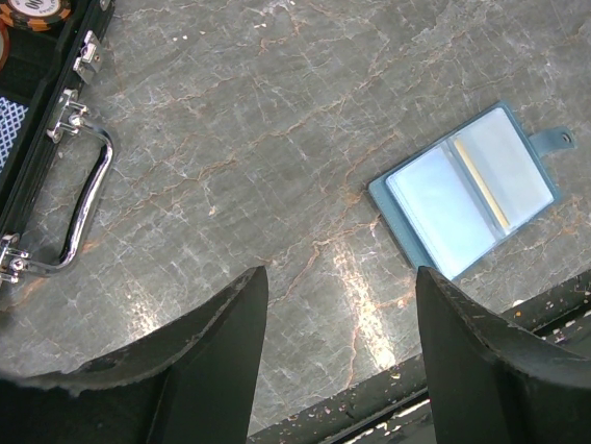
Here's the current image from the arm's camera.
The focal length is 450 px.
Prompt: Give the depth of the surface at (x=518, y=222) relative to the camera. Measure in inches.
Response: Approx. 14.4 in.

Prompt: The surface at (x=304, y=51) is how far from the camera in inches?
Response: Approx. 14.2 in.

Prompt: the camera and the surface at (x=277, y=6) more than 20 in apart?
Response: No.

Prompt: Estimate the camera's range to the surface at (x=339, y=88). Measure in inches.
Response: Approx. 14.2 in.

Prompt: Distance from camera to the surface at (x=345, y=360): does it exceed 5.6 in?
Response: Yes.

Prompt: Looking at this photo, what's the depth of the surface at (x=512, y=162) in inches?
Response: Approx. 14.6 in.

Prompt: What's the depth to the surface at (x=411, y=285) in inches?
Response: Approx. 14.0 in.

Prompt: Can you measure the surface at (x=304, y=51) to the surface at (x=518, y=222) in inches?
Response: Approx. 9.0 in.

